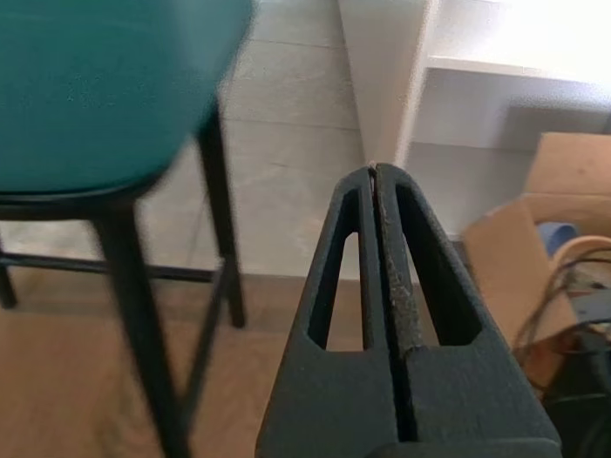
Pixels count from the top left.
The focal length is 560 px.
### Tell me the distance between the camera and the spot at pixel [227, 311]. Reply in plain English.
The camera sees the spot at pixel [227, 311] at a depth of 101.7 cm.

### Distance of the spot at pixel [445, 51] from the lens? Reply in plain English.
The depth of the spot at pixel [445, 51] is 83.3 cm.

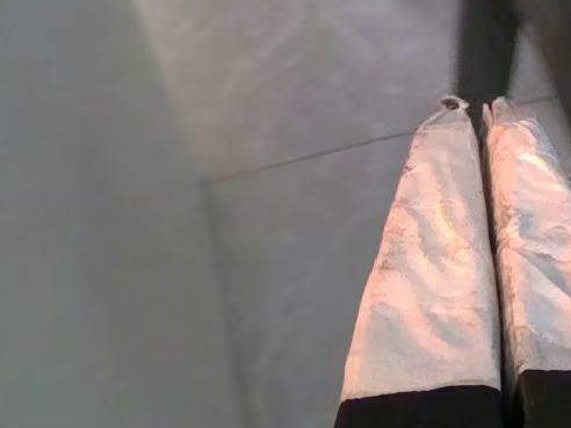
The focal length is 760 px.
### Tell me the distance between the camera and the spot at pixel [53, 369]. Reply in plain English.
The camera sees the spot at pixel [53, 369] at a depth of 88.0 cm.

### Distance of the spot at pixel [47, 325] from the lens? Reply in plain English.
The depth of the spot at pixel [47, 325] is 91.5 cm.

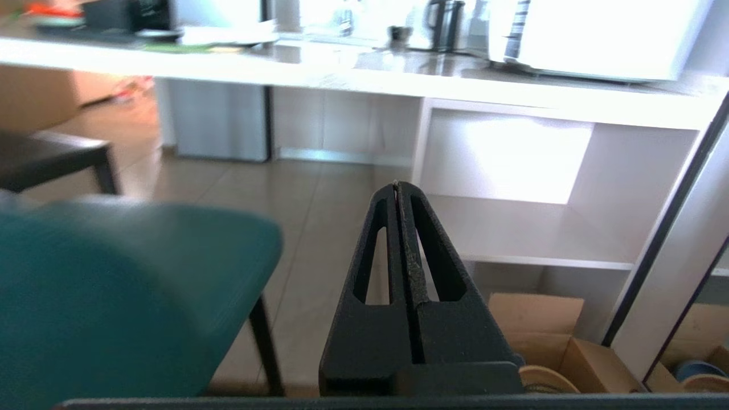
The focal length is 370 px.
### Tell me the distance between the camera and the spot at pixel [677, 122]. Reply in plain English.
The camera sees the spot at pixel [677, 122] at a depth of 69.7 cm.

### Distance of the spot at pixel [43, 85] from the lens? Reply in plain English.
The depth of the spot at pixel [43, 85] is 280.0 cm.

